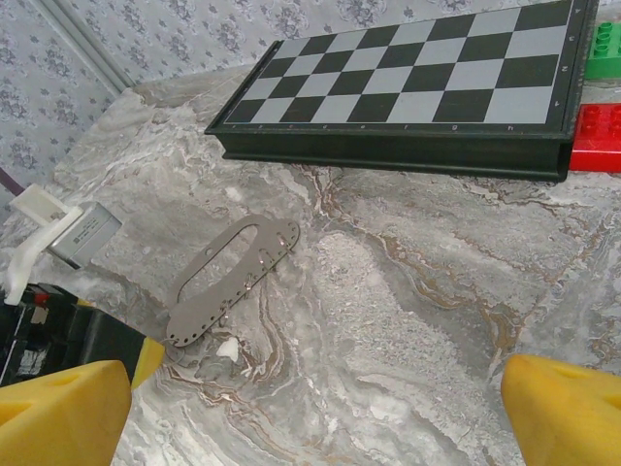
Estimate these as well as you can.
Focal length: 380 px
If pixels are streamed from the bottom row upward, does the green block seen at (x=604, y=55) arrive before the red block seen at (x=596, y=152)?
No.
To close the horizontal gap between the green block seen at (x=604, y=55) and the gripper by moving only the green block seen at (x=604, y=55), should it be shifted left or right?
Left.
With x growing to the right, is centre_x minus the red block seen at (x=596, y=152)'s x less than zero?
Yes.
